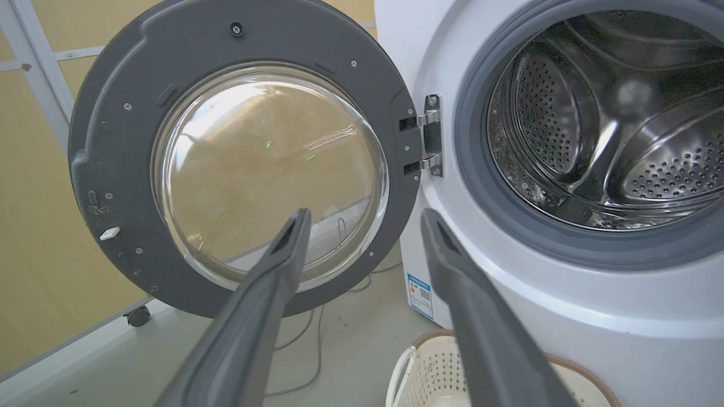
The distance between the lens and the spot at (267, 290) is 8 cm.
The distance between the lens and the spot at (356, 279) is 49 cm.
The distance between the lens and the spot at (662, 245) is 29 cm.
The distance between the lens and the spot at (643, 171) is 55 cm.
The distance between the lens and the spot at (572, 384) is 40 cm.
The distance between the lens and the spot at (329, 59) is 35 cm.
